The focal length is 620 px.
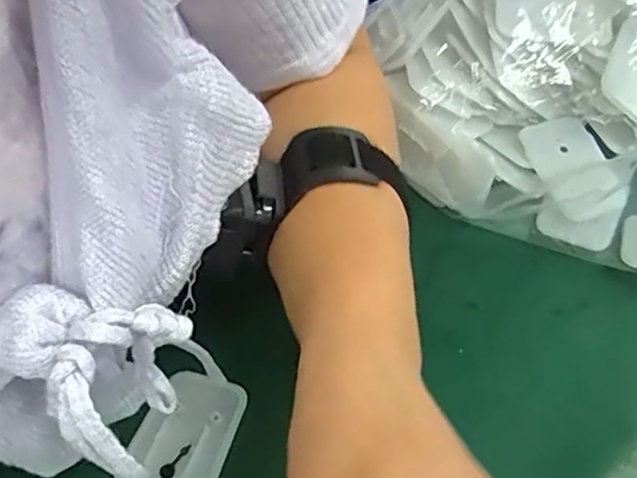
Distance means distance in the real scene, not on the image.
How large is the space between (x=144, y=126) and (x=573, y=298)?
0.750 feet

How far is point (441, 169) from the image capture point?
0.337 meters

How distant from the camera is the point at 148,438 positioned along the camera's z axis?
0.296 metres

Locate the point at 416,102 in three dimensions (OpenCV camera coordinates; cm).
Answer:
(5.7, -7.6, 35.1)

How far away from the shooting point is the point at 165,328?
0.202 meters

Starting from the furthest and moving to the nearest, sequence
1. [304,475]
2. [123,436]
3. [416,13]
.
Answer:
[416,13] → [123,436] → [304,475]

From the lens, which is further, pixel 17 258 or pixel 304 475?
pixel 17 258

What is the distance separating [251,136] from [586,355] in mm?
196

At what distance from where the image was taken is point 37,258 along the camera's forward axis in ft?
0.648

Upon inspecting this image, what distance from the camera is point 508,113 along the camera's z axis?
351mm

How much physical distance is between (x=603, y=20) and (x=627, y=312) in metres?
0.169

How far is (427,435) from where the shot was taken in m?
0.164

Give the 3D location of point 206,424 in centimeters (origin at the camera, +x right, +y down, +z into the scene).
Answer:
(-5.1, 8.8, 30.2)

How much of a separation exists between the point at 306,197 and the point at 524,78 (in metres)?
0.175

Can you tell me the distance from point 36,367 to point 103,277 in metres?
0.030

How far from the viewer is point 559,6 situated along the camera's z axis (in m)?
0.351

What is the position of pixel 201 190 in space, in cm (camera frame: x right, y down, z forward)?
(-3.8, -1.6, 22.1)

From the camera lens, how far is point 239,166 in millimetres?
227

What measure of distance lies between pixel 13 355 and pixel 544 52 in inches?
11.90

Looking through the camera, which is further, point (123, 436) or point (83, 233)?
point (123, 436)

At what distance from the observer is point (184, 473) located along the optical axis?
0.956 feet

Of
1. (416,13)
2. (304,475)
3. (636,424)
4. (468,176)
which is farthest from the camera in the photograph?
(416,13)

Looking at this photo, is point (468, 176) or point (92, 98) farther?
point (468, 176)
